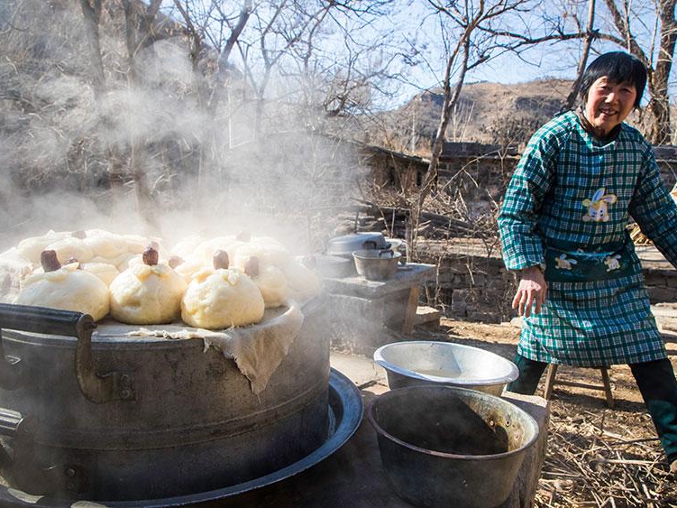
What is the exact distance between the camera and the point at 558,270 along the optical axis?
2.84 meters

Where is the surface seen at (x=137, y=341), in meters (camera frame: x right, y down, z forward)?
(-0.59, 0.26, 1.45)

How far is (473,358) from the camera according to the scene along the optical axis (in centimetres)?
270

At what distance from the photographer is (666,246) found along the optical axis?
2.93 meters

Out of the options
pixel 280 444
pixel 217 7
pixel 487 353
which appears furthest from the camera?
pixel 217 7

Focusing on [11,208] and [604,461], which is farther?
[11,208]

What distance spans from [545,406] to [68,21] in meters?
10.3

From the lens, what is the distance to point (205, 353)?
1.50 m

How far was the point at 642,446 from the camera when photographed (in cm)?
356

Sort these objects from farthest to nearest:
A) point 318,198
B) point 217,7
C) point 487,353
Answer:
point 318,198, point 217,7, point 487,353

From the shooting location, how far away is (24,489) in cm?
150

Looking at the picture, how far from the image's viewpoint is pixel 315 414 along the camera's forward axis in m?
1.93

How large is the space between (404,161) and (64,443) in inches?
634

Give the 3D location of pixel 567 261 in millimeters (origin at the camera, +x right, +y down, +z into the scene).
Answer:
(1318, 41, 2812)

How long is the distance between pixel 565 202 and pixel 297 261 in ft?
5.28

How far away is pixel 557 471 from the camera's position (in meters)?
3.22

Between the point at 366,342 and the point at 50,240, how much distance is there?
12.8 feet

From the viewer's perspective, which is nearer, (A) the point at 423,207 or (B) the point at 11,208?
(B) the point at 11,208

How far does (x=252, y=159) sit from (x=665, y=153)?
10.6 meters

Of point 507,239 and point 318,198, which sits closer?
point 507,239

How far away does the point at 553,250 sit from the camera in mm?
2852

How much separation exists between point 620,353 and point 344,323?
10.3 feet

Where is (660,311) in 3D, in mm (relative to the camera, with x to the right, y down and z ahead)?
(4703, 842, 7127)
